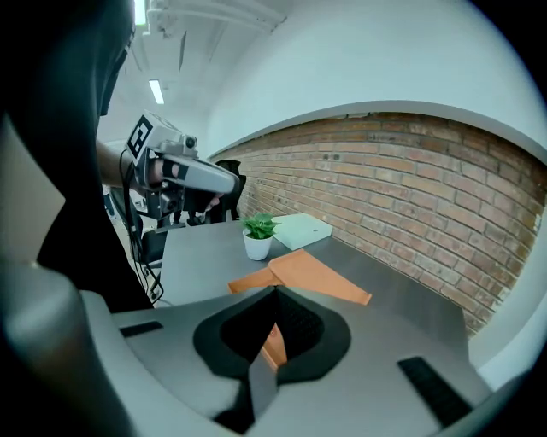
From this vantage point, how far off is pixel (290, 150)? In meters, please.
0.930
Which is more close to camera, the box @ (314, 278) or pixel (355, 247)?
box @ (314, 278)
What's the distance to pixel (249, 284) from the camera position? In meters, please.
0.329
